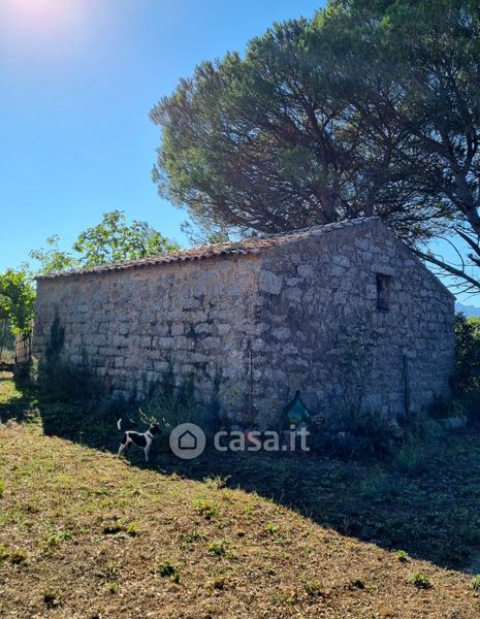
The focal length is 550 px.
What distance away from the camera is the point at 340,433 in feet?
26.1

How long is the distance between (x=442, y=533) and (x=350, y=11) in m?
12.6

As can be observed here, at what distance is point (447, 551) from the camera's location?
449cm

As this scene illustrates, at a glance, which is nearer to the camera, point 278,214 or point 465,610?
point 465,610

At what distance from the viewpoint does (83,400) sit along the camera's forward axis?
34.3ft

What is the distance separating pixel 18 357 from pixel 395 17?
39.3ft

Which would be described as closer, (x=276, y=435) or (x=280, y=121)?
(x=276, y=435)

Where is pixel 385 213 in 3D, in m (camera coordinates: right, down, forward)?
(4.03, -2.67, 15.20)

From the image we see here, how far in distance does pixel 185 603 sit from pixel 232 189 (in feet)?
43.4

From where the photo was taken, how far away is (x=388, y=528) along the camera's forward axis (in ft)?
16.1

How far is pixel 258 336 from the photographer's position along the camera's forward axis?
780cm

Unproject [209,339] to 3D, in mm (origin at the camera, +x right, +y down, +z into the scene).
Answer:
(-477, 469, 8453)

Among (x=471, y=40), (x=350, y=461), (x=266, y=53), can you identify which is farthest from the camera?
(x=266, y=53)

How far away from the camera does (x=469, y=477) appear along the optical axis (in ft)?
22.3

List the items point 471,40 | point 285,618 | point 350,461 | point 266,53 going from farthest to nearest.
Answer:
1. point 266,53
2. point 471,40
3. point 350,461
4. point 285,618

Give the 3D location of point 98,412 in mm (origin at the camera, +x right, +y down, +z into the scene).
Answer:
(-2391, 1736, 9273)

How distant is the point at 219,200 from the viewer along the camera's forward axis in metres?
16.0

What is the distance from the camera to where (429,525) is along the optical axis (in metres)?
5.05

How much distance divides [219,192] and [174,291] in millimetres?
7138

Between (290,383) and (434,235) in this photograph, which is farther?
(434,235)

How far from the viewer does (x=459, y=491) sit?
6.14m

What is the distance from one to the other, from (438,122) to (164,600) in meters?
12.7

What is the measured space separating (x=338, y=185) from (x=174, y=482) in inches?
417
